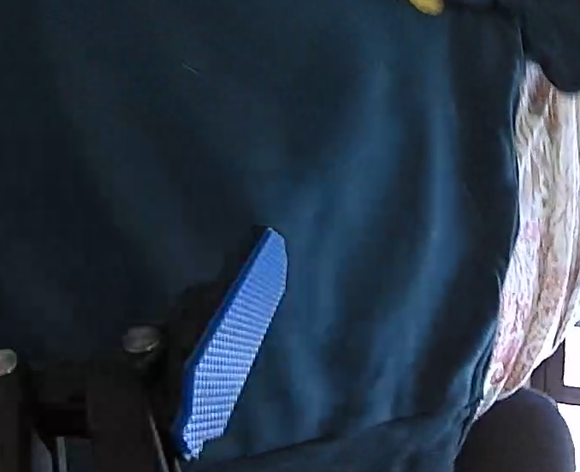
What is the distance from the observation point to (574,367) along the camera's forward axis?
4.710 ft

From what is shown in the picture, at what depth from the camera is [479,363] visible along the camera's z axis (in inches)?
12.31

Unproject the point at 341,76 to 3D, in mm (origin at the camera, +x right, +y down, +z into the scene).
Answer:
(23, -72, 231)

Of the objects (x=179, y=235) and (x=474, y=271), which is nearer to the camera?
(x=179, y=235)

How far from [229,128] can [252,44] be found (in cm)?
3.6

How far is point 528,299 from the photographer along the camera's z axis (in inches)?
15.53

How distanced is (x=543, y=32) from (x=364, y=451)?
294 millimetres

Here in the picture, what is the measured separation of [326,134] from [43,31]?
0.13 meters

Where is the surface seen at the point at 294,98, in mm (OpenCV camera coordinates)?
(1, -58, 220)

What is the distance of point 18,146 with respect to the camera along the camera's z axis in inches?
6.59

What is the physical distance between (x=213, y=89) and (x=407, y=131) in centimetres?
10.9

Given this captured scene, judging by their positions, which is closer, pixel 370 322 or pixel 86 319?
pixel 86 319

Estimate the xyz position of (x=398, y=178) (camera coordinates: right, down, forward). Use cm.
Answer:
(5.4, -2.9, 26.1)

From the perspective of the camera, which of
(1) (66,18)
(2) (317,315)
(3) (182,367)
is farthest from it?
(2) (317,315)

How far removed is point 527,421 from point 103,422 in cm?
38.3

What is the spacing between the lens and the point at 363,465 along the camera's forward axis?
0.25 m

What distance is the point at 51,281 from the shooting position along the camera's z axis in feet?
0.57

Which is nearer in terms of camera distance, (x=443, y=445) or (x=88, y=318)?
(x=88, y=318)

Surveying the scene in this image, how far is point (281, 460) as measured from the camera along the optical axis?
0.22 meters

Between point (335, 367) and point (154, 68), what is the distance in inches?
6.06

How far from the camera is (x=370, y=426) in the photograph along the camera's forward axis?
0.861ft

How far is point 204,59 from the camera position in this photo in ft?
0.65

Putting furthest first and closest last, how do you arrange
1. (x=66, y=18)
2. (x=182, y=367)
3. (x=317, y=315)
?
(x=317, y=315)
(x=66, y=18)
(x=182, y=367)
